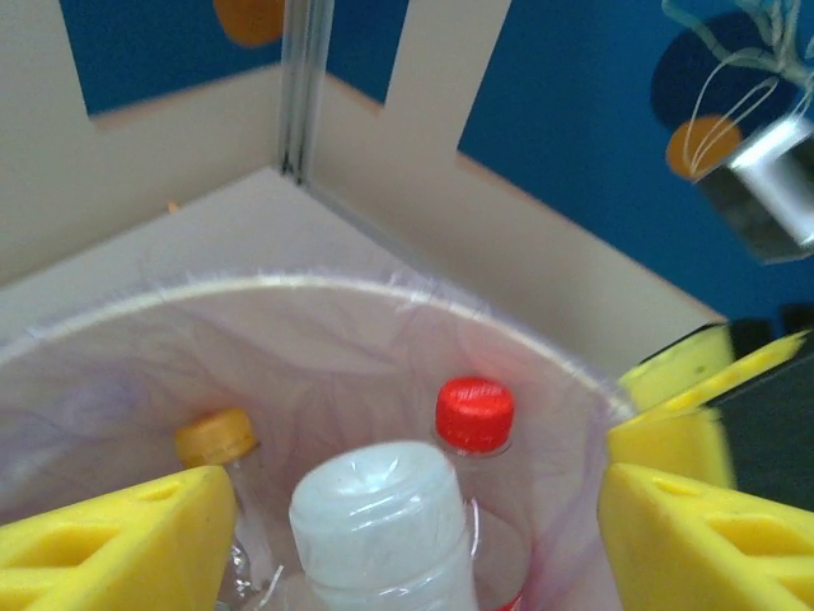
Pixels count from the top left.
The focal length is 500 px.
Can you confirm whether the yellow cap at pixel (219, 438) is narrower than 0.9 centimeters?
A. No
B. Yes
A
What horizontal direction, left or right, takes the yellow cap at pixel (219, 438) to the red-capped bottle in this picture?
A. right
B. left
A
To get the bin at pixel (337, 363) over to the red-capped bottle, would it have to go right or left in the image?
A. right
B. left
A
